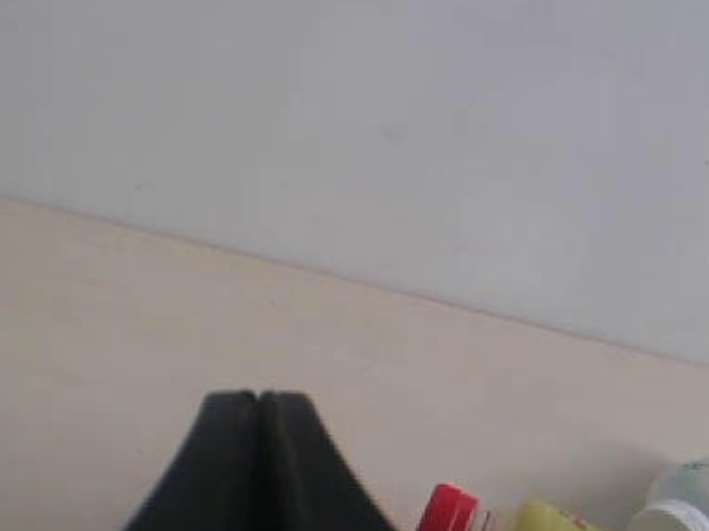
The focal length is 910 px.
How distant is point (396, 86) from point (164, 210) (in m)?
0.199

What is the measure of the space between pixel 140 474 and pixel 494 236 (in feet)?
1.224

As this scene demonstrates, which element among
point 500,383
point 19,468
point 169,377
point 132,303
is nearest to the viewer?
point 19,468

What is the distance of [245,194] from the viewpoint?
0.690m

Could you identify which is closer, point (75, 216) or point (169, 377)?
point (169, 377)

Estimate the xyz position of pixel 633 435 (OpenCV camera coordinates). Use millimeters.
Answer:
(186, 113, 651)

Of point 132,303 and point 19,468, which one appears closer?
point 19,468

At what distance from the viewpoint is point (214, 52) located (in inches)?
25.12

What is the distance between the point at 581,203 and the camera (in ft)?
2.369

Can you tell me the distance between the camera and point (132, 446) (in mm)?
465

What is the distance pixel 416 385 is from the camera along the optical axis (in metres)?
0.616

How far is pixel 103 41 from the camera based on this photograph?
0.625 meters

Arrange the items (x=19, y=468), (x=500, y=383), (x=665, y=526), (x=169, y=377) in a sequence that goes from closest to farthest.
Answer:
(x=19, y=468)
(x=665, y=526)
(x=169, y=377)
(x=500, y=383)

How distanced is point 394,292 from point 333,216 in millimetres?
82

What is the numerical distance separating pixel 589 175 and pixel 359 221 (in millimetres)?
176

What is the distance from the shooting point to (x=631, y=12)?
2.159 ft

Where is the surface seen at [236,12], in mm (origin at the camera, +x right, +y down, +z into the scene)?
(-82, -177, 626)

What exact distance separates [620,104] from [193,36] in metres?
0.314

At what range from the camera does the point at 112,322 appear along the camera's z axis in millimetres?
563

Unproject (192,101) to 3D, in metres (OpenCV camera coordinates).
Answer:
(-0.118, -0.120, 0.652)

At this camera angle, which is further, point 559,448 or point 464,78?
point 464,78

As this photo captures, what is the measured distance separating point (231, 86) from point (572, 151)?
0.259 metres

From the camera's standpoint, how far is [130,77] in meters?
0.639
